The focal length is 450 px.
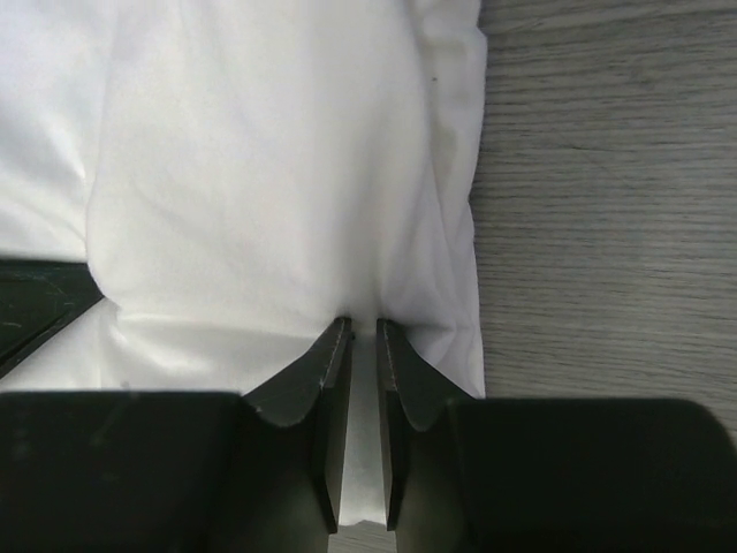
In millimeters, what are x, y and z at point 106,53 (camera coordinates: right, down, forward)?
(-81, -69, 138)

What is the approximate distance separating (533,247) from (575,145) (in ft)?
0.099

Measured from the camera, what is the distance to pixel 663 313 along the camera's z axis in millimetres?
130

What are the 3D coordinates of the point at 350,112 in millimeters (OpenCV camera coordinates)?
(-5, -44, 121)

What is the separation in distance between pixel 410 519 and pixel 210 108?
11.9cm

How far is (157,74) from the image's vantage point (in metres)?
0.133

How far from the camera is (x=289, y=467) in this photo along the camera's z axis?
5.4 centimetres

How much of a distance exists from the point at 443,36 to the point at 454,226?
0.050 m

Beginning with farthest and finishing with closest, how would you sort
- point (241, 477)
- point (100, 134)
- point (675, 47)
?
point (100, 134), point (675, 47), point (241, 477)

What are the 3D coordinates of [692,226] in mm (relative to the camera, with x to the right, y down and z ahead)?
(87, -13, 120)

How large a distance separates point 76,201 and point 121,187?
2.2cm

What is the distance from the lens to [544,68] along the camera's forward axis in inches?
4.65

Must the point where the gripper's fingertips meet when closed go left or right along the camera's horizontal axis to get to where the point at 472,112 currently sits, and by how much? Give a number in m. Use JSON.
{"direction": "right", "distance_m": 0.031}

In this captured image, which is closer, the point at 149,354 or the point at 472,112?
the point at 472,112

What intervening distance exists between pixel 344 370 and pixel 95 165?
107mm

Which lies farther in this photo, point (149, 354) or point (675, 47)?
point (149, 354)

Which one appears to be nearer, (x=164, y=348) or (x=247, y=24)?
(x=247, y=24)

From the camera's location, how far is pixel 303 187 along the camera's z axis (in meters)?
0.129

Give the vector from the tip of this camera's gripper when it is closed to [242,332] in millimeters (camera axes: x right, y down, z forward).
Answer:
(-40, 1, 0)

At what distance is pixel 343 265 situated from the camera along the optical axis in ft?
0.434

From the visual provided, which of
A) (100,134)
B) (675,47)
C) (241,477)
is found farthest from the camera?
(100,134)

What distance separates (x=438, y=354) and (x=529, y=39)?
9.0 centimetres

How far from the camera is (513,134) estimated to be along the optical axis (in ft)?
0.412

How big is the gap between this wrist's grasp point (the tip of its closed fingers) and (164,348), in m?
0.069

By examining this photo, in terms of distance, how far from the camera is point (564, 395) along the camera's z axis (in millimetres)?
146

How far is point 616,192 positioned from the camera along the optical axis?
0.123 m

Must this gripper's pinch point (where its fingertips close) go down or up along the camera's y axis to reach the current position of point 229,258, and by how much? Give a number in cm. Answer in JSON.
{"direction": "up", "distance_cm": 2.3}
